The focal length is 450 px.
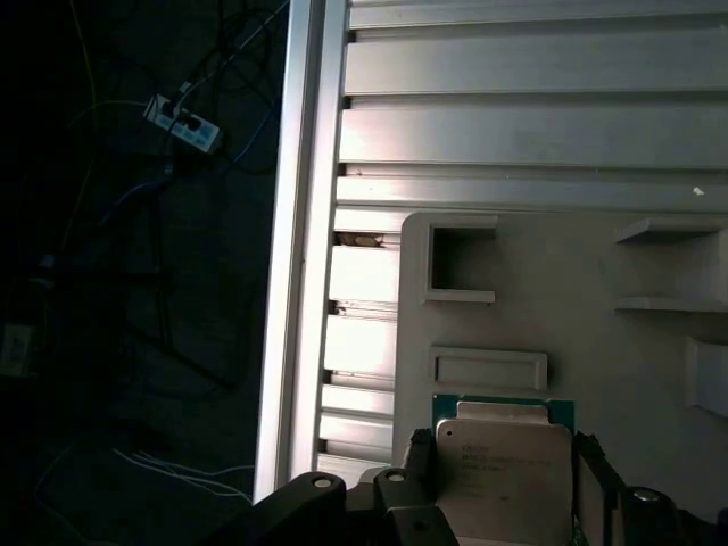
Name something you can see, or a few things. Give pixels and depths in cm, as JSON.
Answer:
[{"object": "cpu", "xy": [501, 479], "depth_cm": 13.0}, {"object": "grey tray", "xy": [546, 286], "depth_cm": 22.7}]

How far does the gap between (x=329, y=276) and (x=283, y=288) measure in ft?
0.087

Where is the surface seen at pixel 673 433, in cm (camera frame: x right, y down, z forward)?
(14.7, 7.2, 21.1)

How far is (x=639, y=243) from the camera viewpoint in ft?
0.715

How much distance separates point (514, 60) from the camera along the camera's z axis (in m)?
0.245

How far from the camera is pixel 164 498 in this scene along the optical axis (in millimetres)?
1262

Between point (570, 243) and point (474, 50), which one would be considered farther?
point (474, 50)

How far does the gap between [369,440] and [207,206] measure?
3.774 feet

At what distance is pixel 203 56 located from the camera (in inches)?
51.06

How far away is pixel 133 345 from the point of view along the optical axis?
4.308 feet

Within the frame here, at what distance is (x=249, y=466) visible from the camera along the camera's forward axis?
1.205 metres

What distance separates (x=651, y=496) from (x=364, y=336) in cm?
16.7

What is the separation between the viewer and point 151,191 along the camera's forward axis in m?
1.332

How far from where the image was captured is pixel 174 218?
129.9cm

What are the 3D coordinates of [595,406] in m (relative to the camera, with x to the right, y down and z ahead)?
(0.113, 0.061, 0.217)

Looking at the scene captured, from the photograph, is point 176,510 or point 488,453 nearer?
point 488,453

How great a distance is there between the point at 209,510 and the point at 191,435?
0.209m

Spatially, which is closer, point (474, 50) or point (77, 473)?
point (474, 50)
